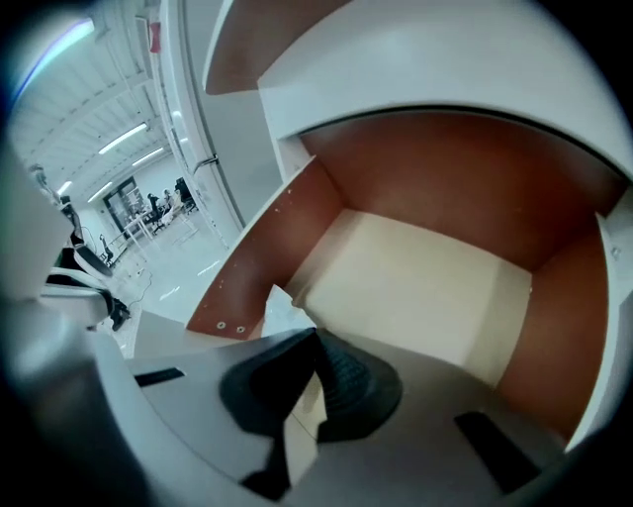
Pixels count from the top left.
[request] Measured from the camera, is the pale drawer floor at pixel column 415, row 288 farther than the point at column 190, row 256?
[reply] No.
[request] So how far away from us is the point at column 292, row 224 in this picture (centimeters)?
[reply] 18.0 cm.
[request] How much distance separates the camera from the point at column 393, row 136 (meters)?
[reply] 0.093 m.
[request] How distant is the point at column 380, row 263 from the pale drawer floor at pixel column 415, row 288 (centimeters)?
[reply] 4.9 cm.
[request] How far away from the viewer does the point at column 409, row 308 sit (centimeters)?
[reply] 13.1 cm.
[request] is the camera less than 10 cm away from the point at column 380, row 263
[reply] No.
